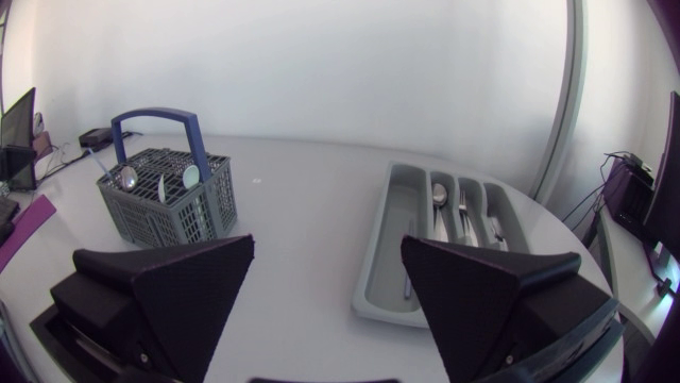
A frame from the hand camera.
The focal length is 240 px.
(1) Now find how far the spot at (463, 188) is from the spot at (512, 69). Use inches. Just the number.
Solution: 19.3
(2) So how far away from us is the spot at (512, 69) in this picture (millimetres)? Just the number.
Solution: 561
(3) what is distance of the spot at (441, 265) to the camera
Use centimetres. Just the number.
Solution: 7.0
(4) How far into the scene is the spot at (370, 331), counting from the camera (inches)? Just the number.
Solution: 9.5
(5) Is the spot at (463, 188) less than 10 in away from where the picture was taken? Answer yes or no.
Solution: no
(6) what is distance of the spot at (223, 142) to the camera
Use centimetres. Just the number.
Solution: 73.7
